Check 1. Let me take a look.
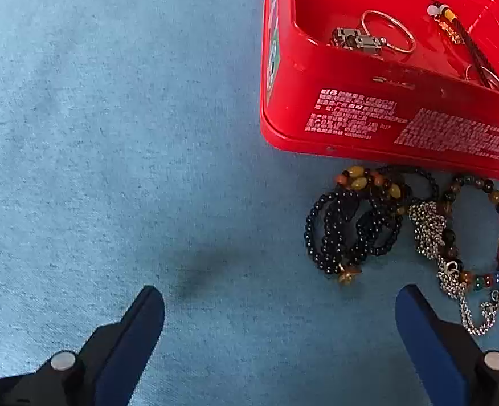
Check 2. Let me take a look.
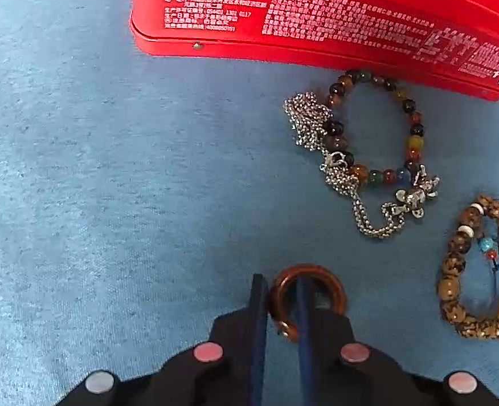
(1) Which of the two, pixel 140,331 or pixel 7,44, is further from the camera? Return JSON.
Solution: {"value": "pixel 7,44"}
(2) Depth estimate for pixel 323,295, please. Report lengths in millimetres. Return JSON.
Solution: {"value_mm": 125}
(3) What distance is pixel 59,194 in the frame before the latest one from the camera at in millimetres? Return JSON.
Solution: {"value_mm": 134}
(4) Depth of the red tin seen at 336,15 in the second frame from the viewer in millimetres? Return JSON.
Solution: {"value_mm": 134}
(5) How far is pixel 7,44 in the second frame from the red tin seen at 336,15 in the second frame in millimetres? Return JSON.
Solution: {"value_mm": 166}
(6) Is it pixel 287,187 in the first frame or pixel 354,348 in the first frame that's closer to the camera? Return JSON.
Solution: {"value": "pixel 354,348 in the first frame"}
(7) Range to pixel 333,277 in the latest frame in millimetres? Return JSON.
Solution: {"value_mm": 123}
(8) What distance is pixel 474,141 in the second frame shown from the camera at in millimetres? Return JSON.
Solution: {"value_mm": 169}
